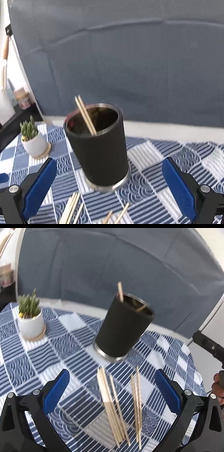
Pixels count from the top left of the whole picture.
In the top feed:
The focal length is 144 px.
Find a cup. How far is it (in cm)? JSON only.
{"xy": [101, 149], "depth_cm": 22.8}
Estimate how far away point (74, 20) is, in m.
0.337
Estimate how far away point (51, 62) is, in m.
0.461
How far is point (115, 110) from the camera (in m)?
0.264
